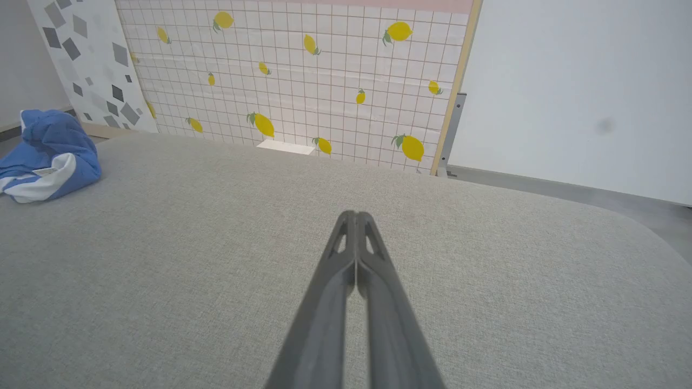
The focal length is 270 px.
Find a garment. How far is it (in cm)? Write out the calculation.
Location: (48, 156)
Edges: (51, 109), (51, 200)
Size in the image = 200 − 109 = 91 px
Physical size ≈ 12.9 cm
Depth = focal length × physical size ÷ size in the image = 270 × 12.9 ÷ 91 = 38.3 cm
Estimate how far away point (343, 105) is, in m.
0.933
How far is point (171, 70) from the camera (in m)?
1.035
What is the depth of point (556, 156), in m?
1.015
